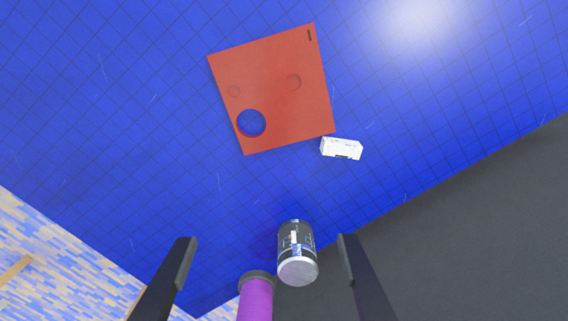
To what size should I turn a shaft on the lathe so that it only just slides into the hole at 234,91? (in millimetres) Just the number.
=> 20
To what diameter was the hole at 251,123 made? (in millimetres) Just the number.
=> 52
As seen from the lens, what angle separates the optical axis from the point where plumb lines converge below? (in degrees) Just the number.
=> 25
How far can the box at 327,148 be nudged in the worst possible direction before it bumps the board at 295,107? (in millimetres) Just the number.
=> 6
